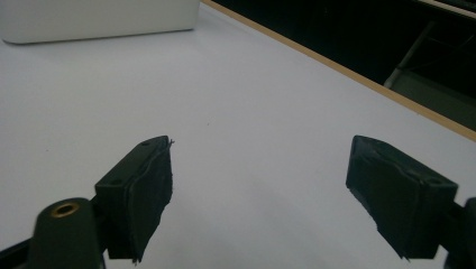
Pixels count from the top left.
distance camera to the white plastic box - 266 millimeters
